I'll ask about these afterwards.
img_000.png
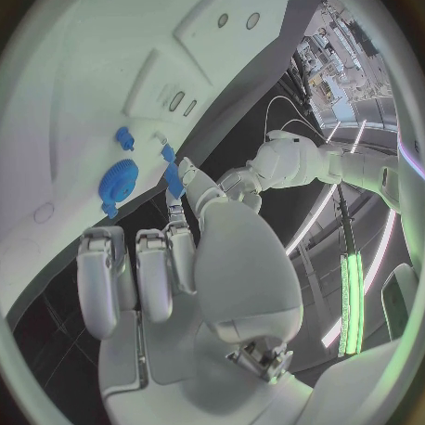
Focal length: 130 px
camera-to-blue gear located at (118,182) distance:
127 mm
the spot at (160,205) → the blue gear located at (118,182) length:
856 mm
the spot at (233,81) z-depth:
191 mm
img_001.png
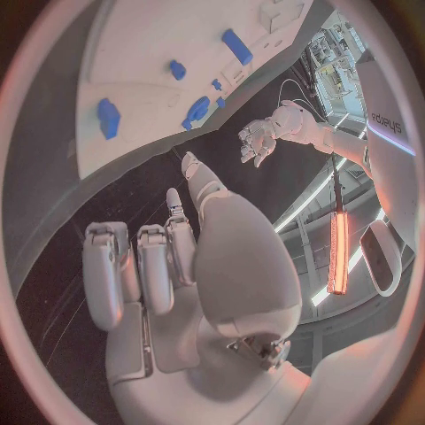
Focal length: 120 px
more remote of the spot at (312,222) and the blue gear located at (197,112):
the spot at (312,222)
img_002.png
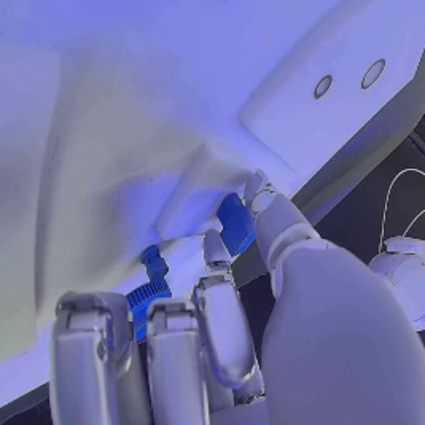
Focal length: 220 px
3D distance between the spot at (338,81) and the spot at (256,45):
62 mm
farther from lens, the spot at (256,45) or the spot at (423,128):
the spot at (423,128)
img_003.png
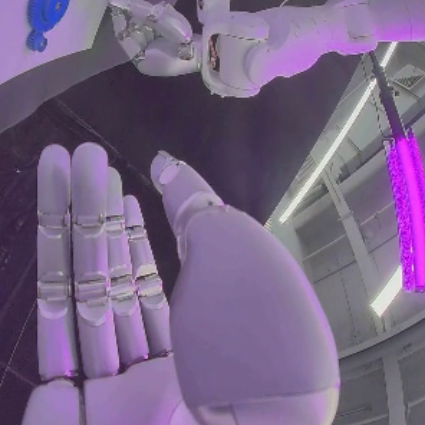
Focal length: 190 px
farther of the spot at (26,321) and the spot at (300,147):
the spot at (300,147)
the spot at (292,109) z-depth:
1189 mm
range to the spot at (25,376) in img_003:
317 mm
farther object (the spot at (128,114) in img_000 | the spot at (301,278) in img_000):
the spot at (301,278) in img_000
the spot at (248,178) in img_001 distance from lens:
1182 mm
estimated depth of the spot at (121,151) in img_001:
145 mm
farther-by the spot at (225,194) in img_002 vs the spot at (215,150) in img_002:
30 mm
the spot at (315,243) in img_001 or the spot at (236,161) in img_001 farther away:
the spot at (315,243) in img_001
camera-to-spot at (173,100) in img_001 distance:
152 mm
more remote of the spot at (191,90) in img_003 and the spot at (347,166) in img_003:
the spot at (347,166) in img_003
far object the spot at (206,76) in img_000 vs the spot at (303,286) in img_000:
the spot at (303,286) in img_000
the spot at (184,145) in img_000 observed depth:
282 mm
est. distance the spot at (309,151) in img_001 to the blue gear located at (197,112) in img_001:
1517 mm
